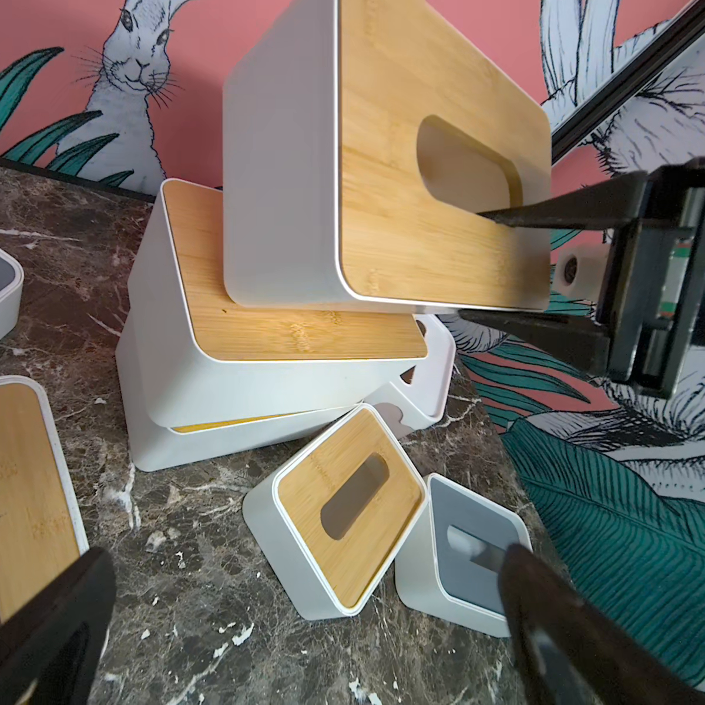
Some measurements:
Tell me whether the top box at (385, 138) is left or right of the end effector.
right

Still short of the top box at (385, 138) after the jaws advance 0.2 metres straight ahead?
no

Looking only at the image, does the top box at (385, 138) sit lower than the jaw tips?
no

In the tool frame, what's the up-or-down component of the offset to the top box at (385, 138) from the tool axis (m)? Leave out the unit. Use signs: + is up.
0.085

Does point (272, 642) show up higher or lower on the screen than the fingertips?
lower

